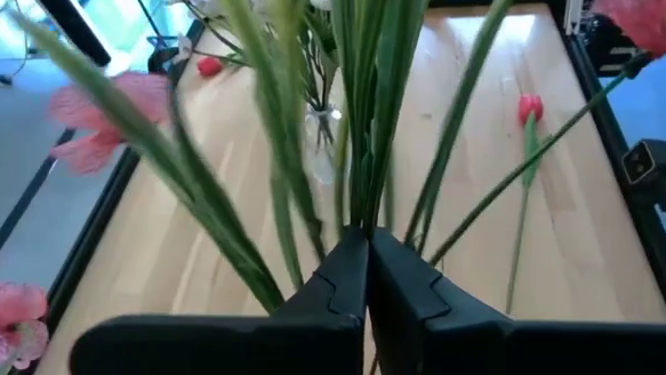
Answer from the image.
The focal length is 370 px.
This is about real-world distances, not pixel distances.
Going straight from the spot at (438, 217) to the spot at (499, 109) covers 229 millimeters.
Comparing the spot at (385, 345) and the spot at (77, 209), the more distant object is the spot at (77, 209).
The camera is separated from the spot at (183, 73) by 729 millimeters.
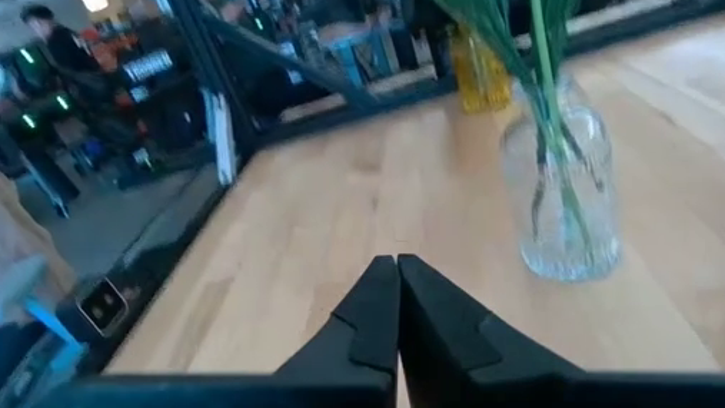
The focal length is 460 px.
Going straight from the spot at (582, 324) to the spot at (675, 62) covers 416 millimeters.
Comparing the spot at (669, 138) and the spot at (545, 274), the more distant object is the spot at (669, 138).
The camera is separated from the spot at (677, 115) by 437 millimeters.
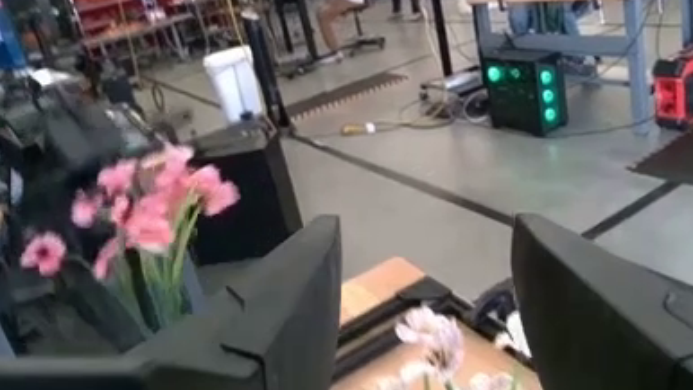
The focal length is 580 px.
Going straight from the spot at (627, 148) to the spot at (462, 259) covers 1255 millimeters.
Comparing the spot at (216, 239) and the spot at (435, 78), the more distant object is the spot at (435, 78).
The camera is separated from the spot at (347, 270) by 2571 millimeters.
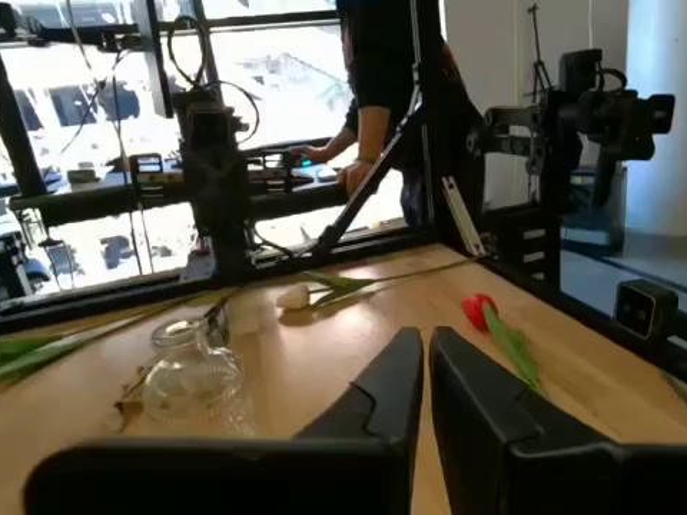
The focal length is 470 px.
Going straight from the spot at (428, 229) to the spot at (430, 97) covers 224 millimeters.
Comparing the spot at (620, 306) and the spot at (428, 229), the more distant object is the spot at (428, 229).
The camera is separated from the spot at (430, 97) by 750 millimeters.
